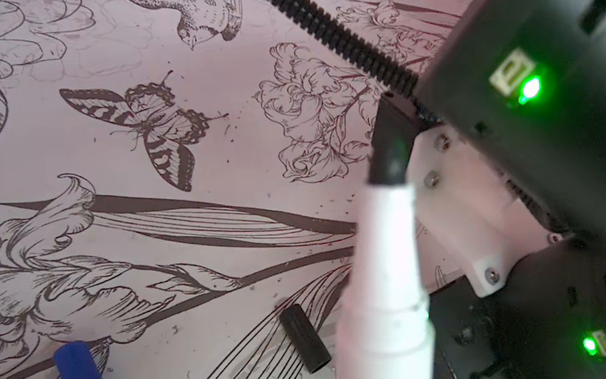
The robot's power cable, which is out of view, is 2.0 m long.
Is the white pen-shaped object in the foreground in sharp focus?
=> No, it looks blurry compared with the printed surface behind it.
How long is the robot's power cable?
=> The robot's power cable is 2.0 m long.
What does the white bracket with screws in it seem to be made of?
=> It seems to be made of white plastic.
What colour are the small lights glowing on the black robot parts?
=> The small lights are glowing green.
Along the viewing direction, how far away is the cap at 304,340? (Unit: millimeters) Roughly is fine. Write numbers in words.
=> Two hundred thirty-two millimetres.
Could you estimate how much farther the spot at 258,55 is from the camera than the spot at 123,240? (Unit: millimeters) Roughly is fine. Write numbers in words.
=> One hundred ten millimetres.
